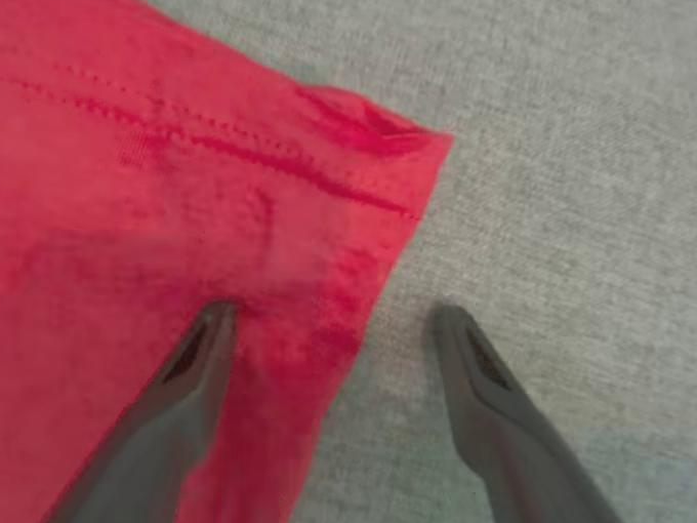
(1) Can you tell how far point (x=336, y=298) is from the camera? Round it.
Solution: about 10 cm
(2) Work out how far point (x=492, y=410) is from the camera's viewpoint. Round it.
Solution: about 8 cm
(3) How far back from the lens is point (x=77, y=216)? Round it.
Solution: about 9 cm
